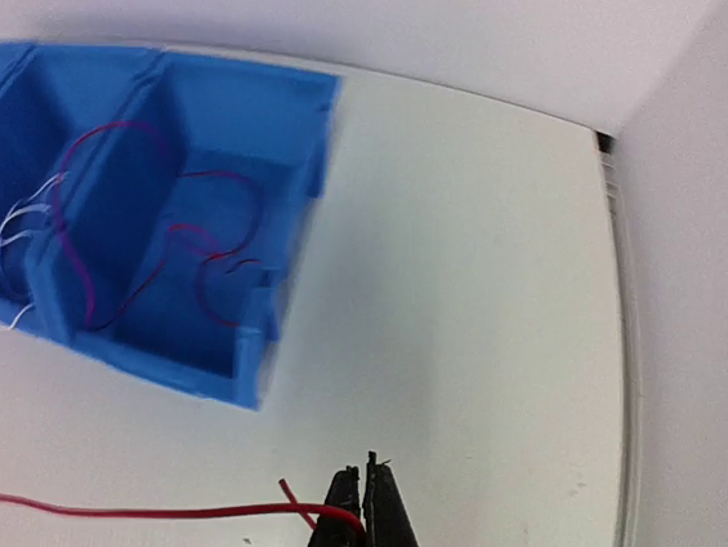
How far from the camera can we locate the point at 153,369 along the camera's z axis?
26.7 centimetres

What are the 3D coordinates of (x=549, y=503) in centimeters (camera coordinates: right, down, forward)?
(15.3, 19.1, 31.2)

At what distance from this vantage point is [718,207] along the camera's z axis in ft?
1.01

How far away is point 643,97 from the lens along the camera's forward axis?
16.93 inches

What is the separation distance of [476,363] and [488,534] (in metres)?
0.14

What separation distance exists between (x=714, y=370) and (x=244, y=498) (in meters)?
0.39

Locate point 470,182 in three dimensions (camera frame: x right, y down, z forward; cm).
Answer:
(10.7, -9.1, 42.9)

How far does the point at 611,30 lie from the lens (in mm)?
366

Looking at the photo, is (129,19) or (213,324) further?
(129,19)

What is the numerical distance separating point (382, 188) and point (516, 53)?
219mm

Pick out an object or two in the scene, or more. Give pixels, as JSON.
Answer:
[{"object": "red cable", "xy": [156, 512]}]

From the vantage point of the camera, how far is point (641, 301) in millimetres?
405

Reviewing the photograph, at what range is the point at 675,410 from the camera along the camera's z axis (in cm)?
32.1

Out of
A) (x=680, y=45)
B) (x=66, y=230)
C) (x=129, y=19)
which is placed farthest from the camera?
(x=129, y=19)

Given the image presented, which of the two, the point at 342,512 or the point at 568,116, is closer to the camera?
the point at 342,512

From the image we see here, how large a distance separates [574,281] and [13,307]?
1.602 feet

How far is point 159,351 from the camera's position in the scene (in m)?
0.32

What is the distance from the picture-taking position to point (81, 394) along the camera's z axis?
299mm
